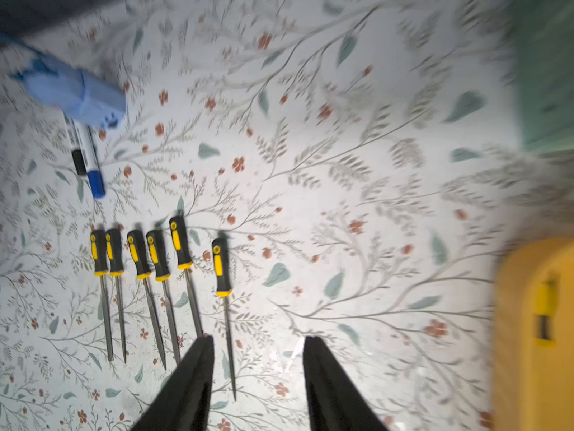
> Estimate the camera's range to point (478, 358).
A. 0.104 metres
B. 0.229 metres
B
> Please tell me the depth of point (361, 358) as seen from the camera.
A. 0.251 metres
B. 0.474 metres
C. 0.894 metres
A
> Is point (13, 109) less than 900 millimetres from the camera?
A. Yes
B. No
A
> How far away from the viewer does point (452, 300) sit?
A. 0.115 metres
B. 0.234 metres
B
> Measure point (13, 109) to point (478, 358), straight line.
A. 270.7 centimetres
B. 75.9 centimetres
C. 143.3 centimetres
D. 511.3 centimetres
B
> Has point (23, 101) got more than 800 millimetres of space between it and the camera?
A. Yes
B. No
B
